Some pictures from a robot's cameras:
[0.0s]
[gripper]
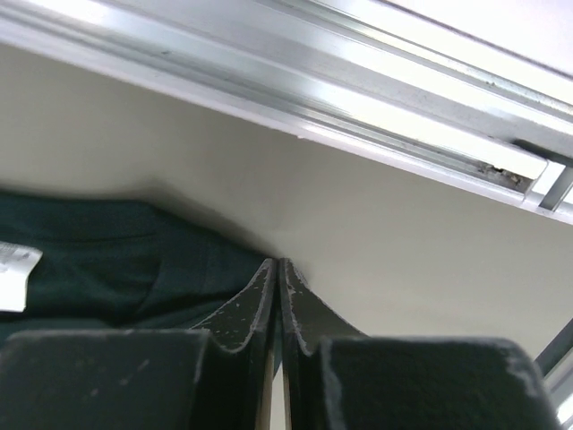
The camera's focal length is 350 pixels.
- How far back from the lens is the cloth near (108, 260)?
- Measured from the camera, the cloth near (108, 260) is 164mm away.
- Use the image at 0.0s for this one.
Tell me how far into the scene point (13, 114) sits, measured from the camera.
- Seen from the camera, point (13, 114) lies at a depth of 140mm.
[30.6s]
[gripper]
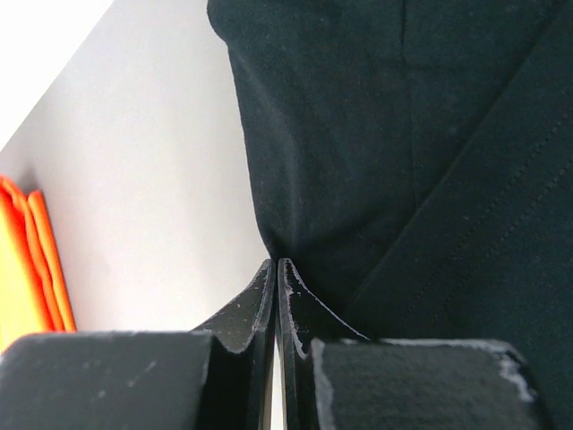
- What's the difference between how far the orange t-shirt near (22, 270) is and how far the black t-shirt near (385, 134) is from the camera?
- Depth-wise, the orange t-shirt near (22, 270) exceeds the black t-shirt near (385, 134) by 198mm.
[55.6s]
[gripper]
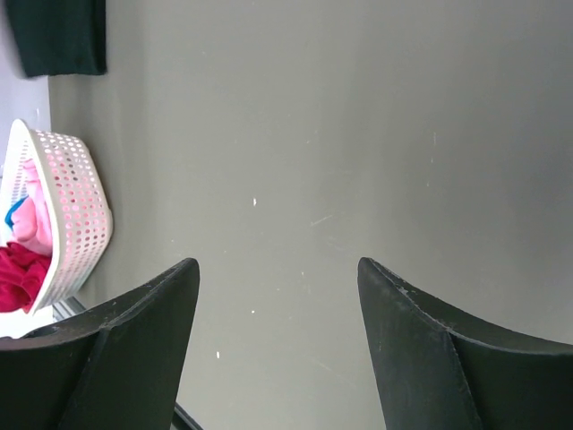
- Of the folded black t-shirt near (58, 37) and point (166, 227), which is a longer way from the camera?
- Depth comparison of the folded black t-shirt near (58, 37) and point (166, 227): the farther is the folded black t-shirt near (58, 37).
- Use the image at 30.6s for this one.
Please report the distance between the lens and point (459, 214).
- Point (459, 214) has a depth from the camera of 113mm.
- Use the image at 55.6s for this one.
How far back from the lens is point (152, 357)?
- The distance from the camera to point (152, 357) is 96mm.
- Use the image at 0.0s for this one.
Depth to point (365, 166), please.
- Point (365, 166) sits 151mm from the camera.
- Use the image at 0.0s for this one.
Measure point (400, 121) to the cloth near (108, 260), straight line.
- The estimated distance from the cloth near (108, 260) to point (400, 121) is 147mm.
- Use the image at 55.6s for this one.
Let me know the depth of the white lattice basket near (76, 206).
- The estimated depth of the white lattice basket near (76, 206) from the camera is 479mm.
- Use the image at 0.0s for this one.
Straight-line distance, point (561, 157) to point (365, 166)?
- Taking depth into account, point (561, 157) and point (365, 166) are 95mm apart.
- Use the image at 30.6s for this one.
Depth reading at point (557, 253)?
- The estimated depth of point (557, 253) from the camera is 97mm.
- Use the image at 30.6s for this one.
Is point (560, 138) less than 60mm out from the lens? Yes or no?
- No
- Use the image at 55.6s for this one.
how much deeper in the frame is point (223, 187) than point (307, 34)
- The range offset of point (223, 187) beyond point (307, 34) is 86mm.
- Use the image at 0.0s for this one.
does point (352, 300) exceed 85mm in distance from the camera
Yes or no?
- Yes
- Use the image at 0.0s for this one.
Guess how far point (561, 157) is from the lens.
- The estimated depth of point (561, 157) from the camera is 161mm.
